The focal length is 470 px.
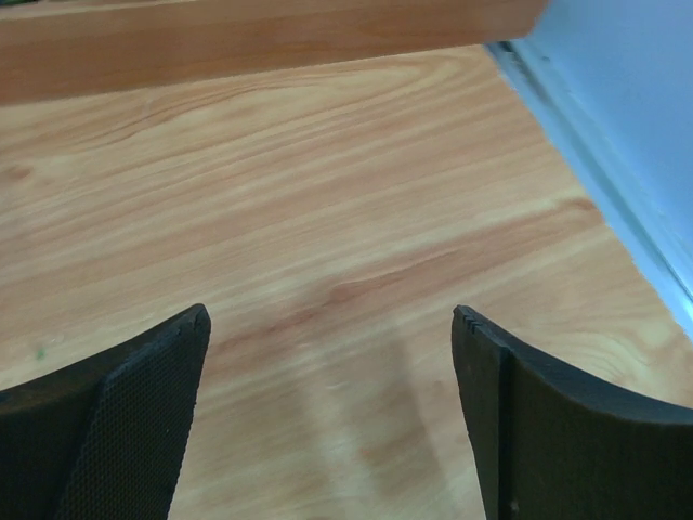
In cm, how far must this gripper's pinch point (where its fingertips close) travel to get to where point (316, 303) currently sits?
5.8

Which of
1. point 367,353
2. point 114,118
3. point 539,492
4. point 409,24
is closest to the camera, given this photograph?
point 539,492

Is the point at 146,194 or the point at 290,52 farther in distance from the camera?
the point at 290,52

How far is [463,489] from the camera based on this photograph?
18.3cm

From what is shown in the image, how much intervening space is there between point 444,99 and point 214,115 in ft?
0.415

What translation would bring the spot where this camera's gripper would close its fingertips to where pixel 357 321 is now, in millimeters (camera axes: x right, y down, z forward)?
(10, 8, 56)

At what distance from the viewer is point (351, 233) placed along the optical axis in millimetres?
222

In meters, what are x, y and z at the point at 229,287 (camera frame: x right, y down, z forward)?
(-0.051, 0.012, 0.205)

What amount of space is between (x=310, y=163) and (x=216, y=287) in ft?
0.258

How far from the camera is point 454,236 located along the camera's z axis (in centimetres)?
22.8

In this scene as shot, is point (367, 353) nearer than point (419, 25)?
Yes

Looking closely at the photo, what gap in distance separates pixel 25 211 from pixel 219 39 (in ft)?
0.396

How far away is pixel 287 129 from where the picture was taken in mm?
242

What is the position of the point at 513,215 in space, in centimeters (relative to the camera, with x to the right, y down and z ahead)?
(8.5, -2.3, 23.7)

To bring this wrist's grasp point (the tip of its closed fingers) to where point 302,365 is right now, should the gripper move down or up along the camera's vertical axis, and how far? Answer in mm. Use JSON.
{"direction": "down", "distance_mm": 25}

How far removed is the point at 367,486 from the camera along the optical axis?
0.589 feet

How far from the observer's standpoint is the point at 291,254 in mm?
214

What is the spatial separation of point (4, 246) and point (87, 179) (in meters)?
0.045

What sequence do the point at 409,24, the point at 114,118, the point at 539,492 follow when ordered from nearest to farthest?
1. the point at 539,492
2. the point at 114,118
3. the point at 409,24

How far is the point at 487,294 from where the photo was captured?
217 millimetres

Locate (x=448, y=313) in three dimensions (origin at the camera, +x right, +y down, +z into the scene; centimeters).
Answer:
(4.7, 2.4, 21.2)

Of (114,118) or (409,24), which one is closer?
(114,118)

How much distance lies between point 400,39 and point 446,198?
9.9cm

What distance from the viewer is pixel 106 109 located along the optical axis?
9.23 inches

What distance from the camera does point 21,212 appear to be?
208mm

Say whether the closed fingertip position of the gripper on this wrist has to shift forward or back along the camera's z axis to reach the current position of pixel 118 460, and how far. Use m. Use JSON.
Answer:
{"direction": "back", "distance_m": 0.058}

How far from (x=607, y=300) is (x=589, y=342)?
25 millimetres
